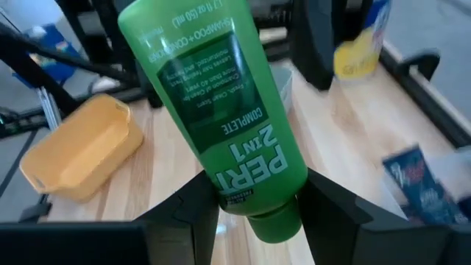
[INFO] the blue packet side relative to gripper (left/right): right
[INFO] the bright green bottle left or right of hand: left
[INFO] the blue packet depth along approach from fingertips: 143mm
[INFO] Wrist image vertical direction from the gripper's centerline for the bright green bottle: up
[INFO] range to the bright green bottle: 73mm
